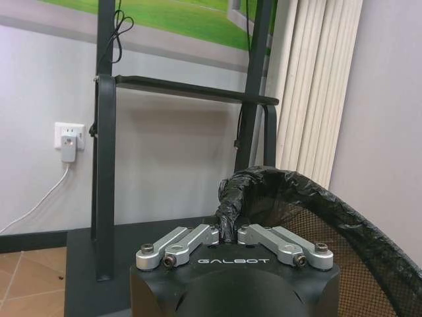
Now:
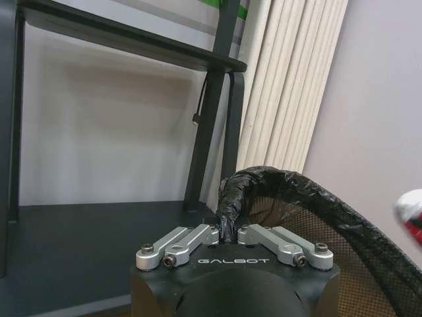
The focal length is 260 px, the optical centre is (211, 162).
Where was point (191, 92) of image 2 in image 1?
[228, 121]
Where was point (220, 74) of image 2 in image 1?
[253, 105]
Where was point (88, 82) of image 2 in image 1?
[148, 122]
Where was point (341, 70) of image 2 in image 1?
[357, 90]
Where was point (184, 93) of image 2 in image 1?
[222, 122]
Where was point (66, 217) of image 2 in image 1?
[139, 234]
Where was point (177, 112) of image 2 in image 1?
[217, 139]
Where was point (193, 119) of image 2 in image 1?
[234, 145]
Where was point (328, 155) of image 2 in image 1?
[352, 165]
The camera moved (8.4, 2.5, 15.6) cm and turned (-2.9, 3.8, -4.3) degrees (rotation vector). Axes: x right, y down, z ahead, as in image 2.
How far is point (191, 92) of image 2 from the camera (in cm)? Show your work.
In image 1: (228, 121)
Lens distortion: small
Without the rotation = (228, 121) rotated by (2.9, -3.8, 4.3) degrees = (214, 108)
Shift in x = 214 − 191 = 23 px
Pixels from centre = 214 − 211 = 3 px
Depth = (focal length × move right − pixels from centre × move ahead) ÷ shift = (260 × 8.4 − 3 × 15.6) ÷ 23 = (2184 − 46.8) ÷ 23 = 2137.2 ÷ 23 = 92.9 cm
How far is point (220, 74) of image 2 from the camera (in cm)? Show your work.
In image 1: (253, 105)
Lens distortion: small
Without the rotation = (253, 105) rotated by (2.9, -3.8, 4.3) degrees = (241, 94)
Shift in x = 241 − 220 = 21 px
Pixels from centre = 241 − 211 = 30 px
Depth = (focal length × move right − pixels from centre × move ahead) ÷ shift = (260 × 8.4 − 30 × 15.6) ÷ 21 = (2184 − 468) ÷ 21 = 1716 ÷ 21 = 81.7 cm
